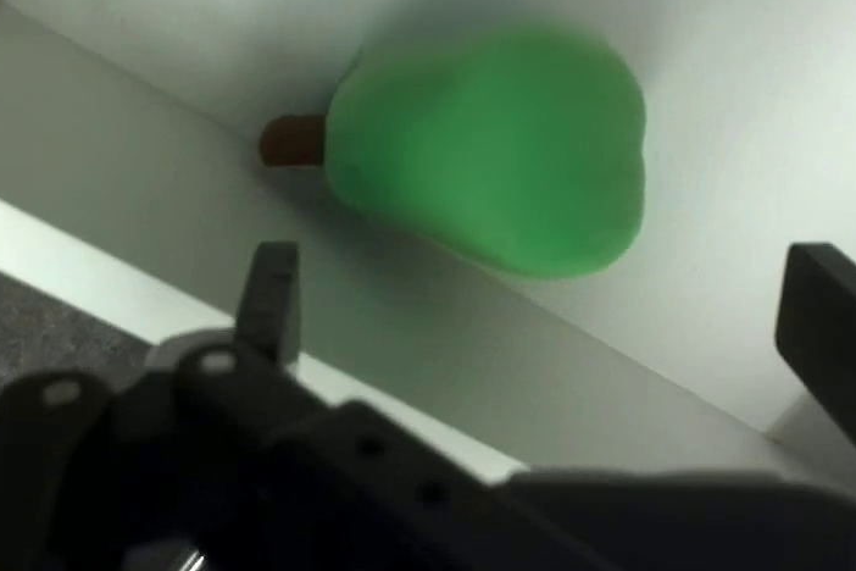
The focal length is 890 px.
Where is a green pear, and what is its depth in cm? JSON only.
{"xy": [489, 150], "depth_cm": 20.3}
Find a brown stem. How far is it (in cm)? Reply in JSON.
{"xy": [293, 140], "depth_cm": 23.9}
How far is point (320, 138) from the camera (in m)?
0.234
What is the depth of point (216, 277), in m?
0.179
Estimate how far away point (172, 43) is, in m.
0.244
